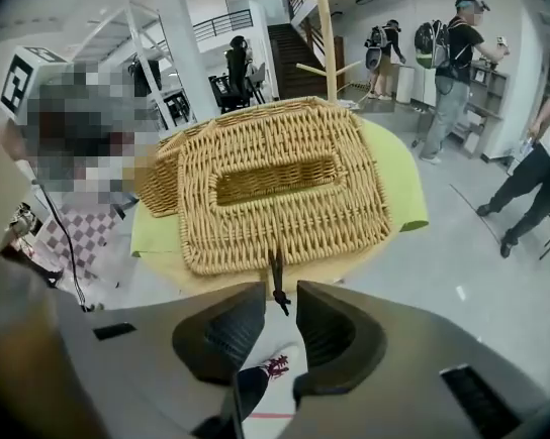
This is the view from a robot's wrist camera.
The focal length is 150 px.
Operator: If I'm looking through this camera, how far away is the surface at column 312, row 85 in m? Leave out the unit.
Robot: 2.70
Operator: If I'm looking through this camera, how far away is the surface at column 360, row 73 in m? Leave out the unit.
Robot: 2.75
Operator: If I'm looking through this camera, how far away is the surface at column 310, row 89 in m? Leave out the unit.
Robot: 2.69
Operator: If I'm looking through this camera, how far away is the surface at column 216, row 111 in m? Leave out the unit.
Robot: 1.46
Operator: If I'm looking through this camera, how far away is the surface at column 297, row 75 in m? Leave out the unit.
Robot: 2.68
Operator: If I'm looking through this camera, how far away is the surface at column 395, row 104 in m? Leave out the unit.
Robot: 1.73
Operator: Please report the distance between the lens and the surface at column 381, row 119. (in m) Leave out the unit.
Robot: 1.54
